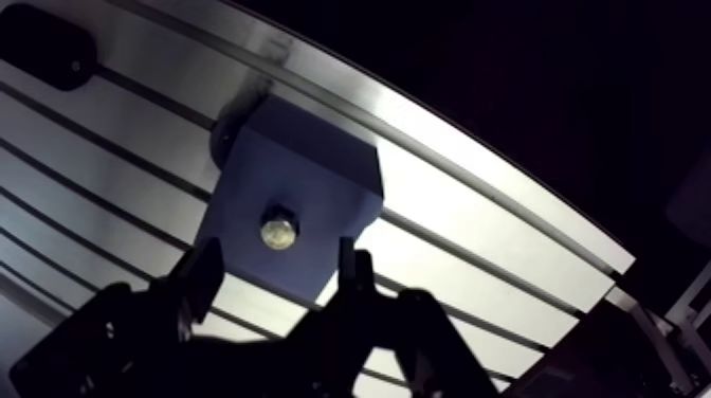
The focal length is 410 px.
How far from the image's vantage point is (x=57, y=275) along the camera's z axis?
1.020 feet

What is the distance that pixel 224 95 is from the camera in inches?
9.27

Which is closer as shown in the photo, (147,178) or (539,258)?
(147,178)

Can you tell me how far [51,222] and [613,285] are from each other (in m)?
0.505

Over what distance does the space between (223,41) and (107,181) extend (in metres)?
0.138

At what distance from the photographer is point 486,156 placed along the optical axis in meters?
0.252

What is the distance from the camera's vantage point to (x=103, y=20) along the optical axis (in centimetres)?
20.8

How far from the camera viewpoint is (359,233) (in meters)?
0.199

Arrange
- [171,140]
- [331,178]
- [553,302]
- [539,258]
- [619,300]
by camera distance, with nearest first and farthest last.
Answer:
[331,178]
[171,140]
[539,258]
[553,302]
[619,300]

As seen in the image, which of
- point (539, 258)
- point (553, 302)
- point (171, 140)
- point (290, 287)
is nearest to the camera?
point (290, 287)

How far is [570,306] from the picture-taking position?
1.075ft

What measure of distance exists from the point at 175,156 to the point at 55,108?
109 millimetres

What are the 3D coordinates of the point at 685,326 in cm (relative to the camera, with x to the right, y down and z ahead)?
(196.0, 68.4, 170.5)

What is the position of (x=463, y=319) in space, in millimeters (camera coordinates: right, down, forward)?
(95, 92, 325)

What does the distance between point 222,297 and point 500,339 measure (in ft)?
0.801

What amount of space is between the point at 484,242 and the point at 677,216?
1.256 metres

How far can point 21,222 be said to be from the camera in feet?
0.929

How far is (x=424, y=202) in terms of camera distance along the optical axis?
0.881ft

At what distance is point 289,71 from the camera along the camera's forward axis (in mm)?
234

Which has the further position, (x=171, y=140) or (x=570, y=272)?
(x=570, y=272)

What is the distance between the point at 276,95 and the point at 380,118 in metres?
0.064

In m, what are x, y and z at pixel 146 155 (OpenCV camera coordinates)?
(-0.142, -0.038, 0.254)
